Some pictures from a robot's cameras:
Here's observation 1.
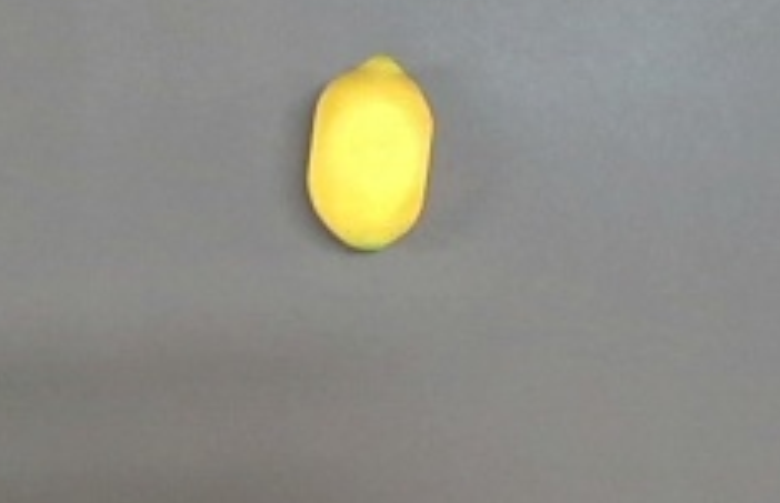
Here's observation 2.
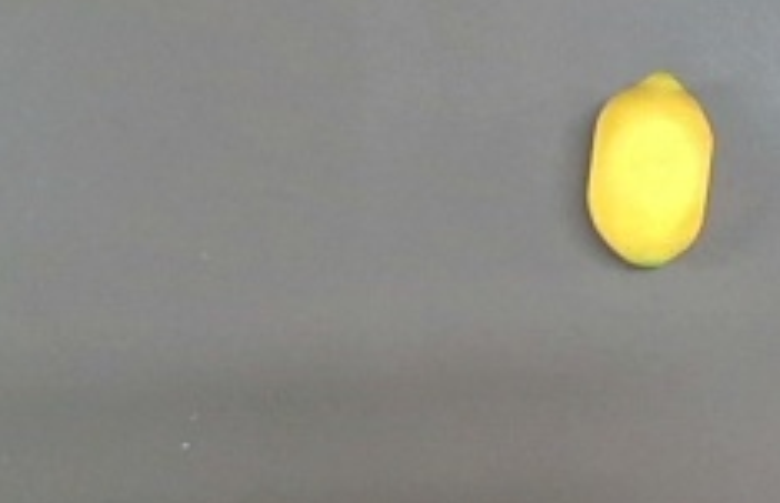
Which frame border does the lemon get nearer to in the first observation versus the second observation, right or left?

Left

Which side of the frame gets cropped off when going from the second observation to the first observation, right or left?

Left

